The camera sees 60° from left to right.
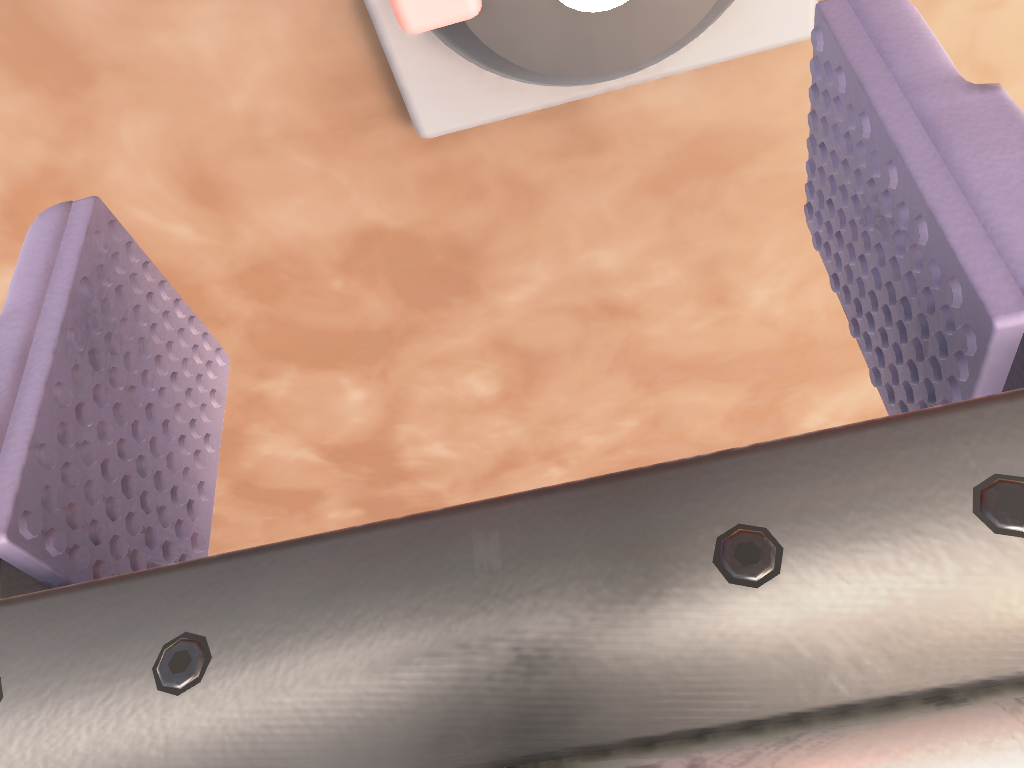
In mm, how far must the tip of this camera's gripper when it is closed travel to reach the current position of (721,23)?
175

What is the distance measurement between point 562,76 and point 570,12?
0.020m

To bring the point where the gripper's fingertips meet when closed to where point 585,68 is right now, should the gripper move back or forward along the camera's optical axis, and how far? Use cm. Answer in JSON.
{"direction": "forward", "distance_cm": 11.7}

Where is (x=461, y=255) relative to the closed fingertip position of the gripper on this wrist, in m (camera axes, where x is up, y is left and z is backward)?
(0.025, 0.014, -0.219)

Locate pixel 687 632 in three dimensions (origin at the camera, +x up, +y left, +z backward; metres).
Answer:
(-0.017, -0.012, -0.061)

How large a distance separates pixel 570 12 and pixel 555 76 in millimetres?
20

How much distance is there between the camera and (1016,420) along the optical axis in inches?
2.51

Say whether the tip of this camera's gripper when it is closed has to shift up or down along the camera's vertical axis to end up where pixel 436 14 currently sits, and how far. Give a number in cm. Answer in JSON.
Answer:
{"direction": "up", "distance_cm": 6.6}

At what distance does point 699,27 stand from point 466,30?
0.064 meters

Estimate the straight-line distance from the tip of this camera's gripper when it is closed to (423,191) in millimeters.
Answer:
199

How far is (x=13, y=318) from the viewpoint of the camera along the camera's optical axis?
4.23 inches

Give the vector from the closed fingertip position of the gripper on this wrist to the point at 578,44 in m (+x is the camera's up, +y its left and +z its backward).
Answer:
(0.065, -0.023, -0.110)

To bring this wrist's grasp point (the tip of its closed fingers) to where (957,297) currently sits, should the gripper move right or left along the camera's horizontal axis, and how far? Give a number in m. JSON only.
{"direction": "right", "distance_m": 0.047}

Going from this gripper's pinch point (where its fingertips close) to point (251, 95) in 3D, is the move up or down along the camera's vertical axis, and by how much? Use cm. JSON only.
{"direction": "up", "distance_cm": 6.6}

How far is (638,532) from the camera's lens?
0.066m

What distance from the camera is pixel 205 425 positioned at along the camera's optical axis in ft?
0.445

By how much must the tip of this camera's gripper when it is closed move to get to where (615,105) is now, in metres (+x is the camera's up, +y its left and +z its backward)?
(0.068, -0.040, -0.171)

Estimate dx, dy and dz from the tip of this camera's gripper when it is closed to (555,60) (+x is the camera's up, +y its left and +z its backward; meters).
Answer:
(0.062, -0.017, -0.114)

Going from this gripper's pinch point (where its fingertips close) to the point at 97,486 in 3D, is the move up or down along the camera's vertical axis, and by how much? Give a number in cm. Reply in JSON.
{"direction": "down", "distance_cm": 3.8}

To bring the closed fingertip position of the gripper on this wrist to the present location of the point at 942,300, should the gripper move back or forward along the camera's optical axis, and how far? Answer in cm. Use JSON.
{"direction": "back", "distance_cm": 4.1}
